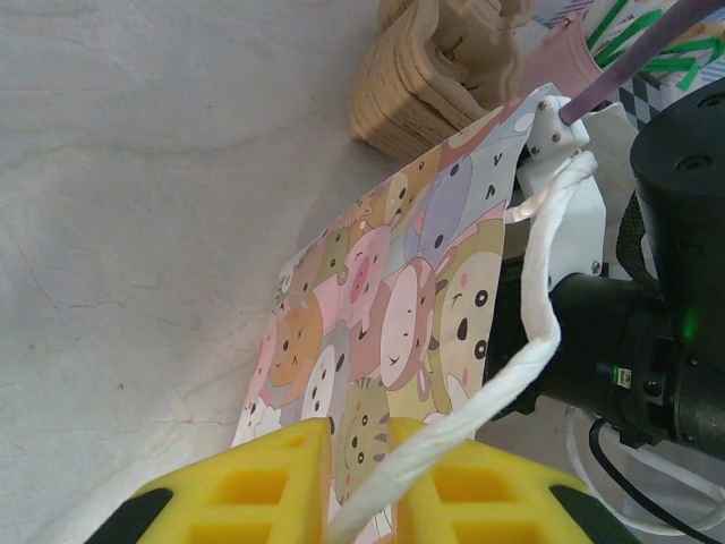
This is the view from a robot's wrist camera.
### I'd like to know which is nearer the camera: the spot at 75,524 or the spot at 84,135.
spot at 75,524

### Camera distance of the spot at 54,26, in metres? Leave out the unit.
0.331

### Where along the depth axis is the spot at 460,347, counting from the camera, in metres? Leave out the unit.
0.135

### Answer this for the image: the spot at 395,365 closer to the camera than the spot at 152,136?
yes

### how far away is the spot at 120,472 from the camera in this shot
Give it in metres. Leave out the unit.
0.297

